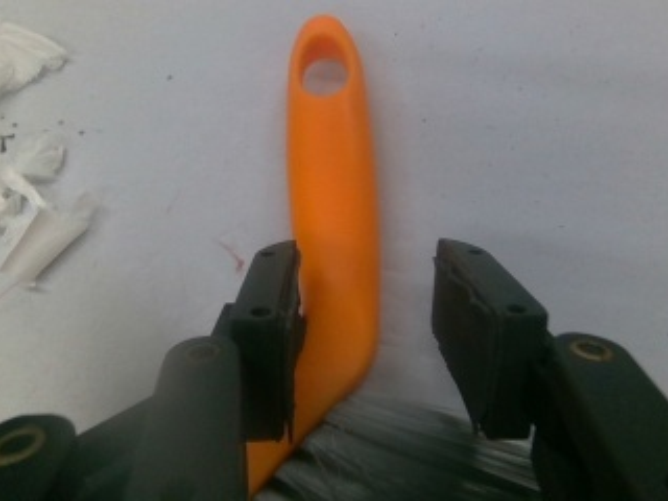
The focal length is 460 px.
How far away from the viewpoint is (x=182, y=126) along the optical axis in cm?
15.3

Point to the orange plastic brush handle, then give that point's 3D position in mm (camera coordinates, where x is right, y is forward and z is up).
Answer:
(335, 188), at (0, 102, 14)

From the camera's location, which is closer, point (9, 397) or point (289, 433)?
point (289, 433)

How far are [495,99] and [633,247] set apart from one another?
60 mm

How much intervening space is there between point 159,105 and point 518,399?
145 millimetres

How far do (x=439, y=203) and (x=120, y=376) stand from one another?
102 millimetres

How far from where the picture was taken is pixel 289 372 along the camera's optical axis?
0.07 metres

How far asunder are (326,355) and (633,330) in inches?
3.11

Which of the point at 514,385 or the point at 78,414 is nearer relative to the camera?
the point at 514,385

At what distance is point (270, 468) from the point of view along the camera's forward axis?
9.9 cm

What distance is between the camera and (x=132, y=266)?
135mm

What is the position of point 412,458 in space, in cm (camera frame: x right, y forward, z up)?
(1.9, 10.9, -5.0)

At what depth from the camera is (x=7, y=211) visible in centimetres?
14.7

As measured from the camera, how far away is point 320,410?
102mm

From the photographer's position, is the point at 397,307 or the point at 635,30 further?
the point at 635,30

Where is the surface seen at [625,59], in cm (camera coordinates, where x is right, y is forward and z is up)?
(9.3, 14.5, 6.1)

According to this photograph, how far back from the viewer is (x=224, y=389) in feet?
0.20

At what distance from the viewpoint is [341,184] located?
102mm
